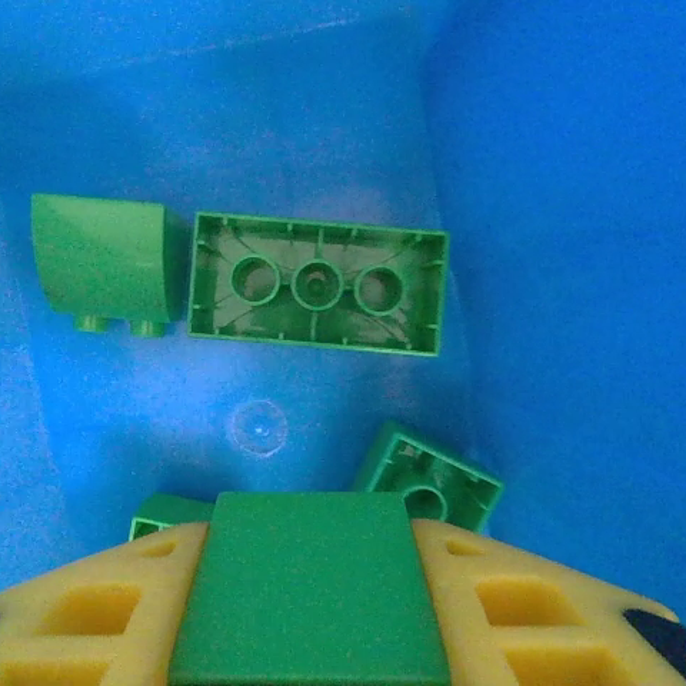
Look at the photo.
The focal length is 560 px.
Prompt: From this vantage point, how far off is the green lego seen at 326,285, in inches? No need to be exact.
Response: 6 in.

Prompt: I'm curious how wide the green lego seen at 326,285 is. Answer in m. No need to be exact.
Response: 0.03 m.

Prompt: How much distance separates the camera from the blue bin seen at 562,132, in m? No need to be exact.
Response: 0.10 m.

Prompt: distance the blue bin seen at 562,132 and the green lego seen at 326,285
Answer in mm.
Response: 66 mm.

